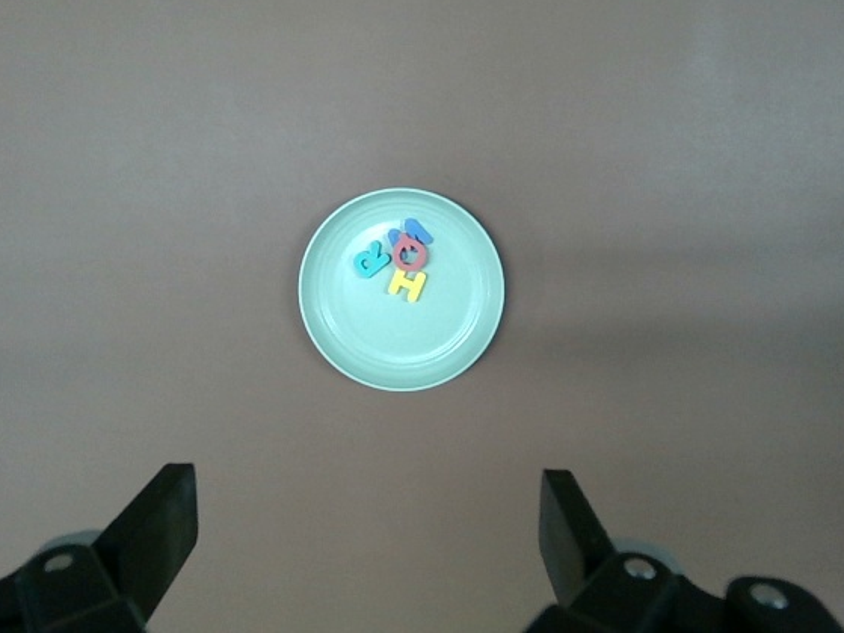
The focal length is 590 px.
The width across the mint plate at (x=449, y=331) works out to 0.201 meters.
